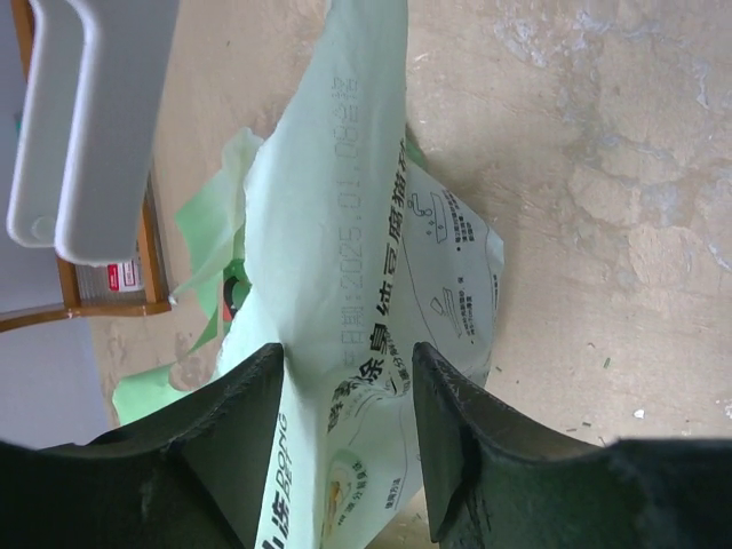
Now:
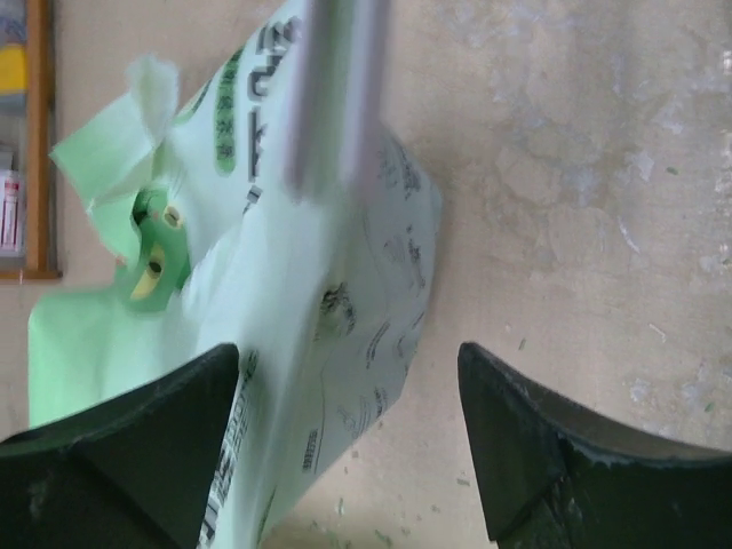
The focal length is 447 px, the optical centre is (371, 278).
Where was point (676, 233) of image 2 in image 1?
out of view
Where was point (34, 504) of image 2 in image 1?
on the gripper
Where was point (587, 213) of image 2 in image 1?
[671, 232]
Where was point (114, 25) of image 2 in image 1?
[186, 73]
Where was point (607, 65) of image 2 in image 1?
[691, 73]
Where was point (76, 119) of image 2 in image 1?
[165, 163]
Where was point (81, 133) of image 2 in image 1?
[181, 205]
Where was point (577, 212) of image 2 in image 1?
[659, 232]
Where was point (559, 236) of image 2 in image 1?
[641, 256]
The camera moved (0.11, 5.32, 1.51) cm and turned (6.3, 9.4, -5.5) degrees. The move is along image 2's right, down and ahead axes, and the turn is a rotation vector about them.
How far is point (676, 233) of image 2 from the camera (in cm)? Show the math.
Same point in image 1: out of view, so can't triangulate
Depth by eye ~ 23.3 cm
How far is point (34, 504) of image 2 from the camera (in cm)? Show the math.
Same point in image 1: it moves with the camera, so can't triangulate
Depth by eye ~ 5.7 cm
